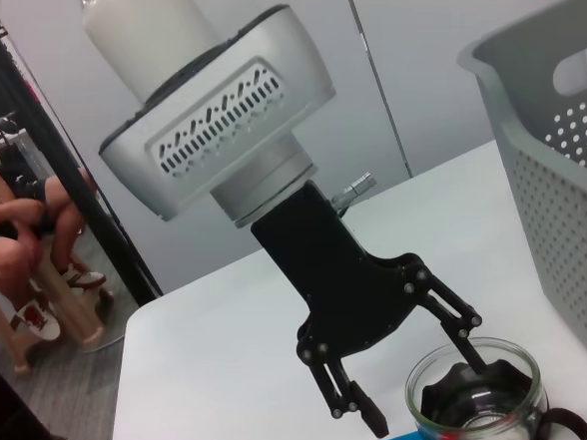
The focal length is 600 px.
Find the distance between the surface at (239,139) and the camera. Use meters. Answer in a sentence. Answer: From the viewpoint of this photo, the surface at (239,139) is 0.257 metres away.
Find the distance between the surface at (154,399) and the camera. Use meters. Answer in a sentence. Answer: From the viewpoint of this photo, the surface at (154,399) is 0.522 metres away.
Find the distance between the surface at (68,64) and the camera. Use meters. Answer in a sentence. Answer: From the viewpoint of this photo, the surface at (68,64) is 0.708 metres away.
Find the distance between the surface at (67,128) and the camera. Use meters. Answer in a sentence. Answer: From the viewpoint of this photo, the surface at (67,128) is 0.750 metres away.
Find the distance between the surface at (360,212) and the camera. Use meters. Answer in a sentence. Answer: From the viewpoint of this photo, the surface at (360,212) is 0.670 metres away.
